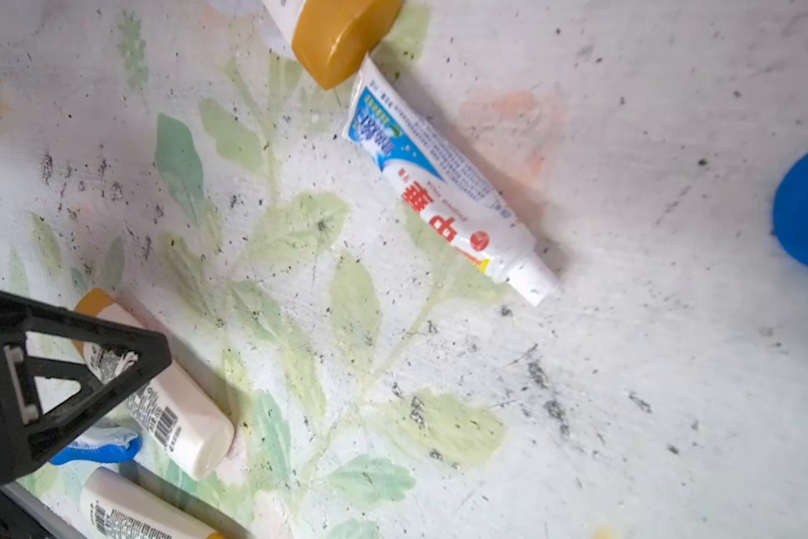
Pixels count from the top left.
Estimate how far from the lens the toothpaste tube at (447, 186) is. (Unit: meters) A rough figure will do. 0.18
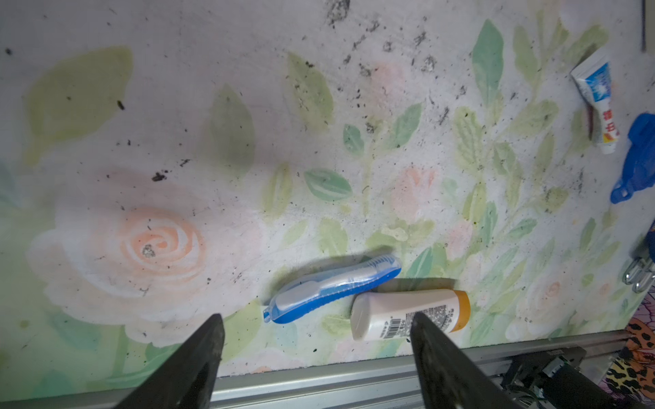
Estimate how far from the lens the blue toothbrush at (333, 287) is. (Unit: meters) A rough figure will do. 0.16
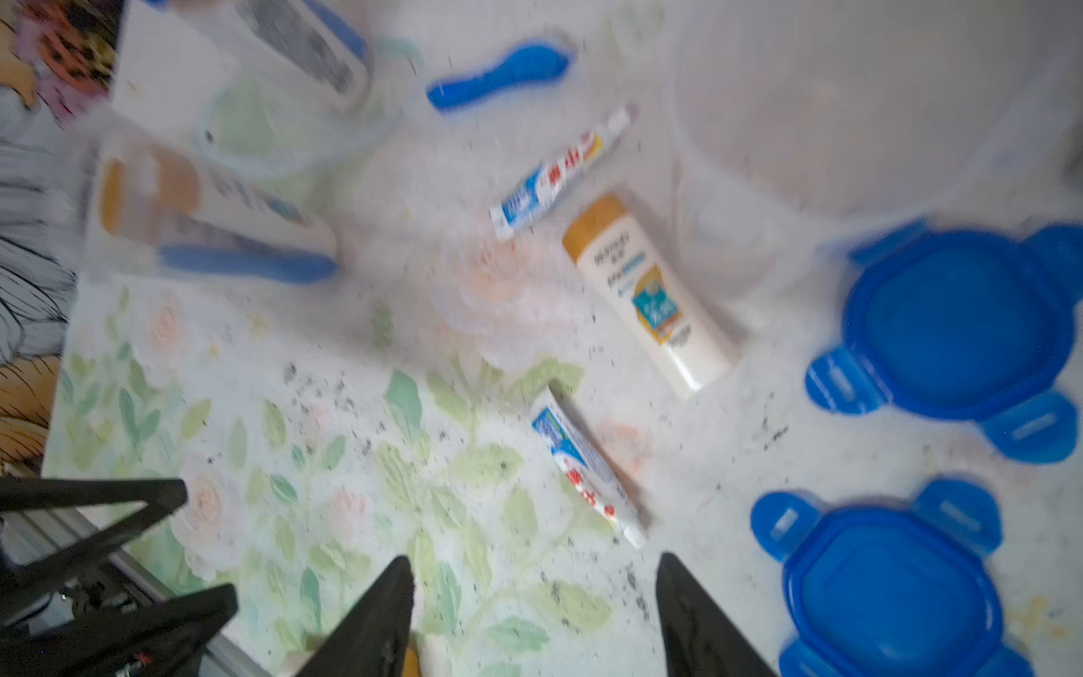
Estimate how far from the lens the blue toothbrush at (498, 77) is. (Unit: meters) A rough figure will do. 0.26
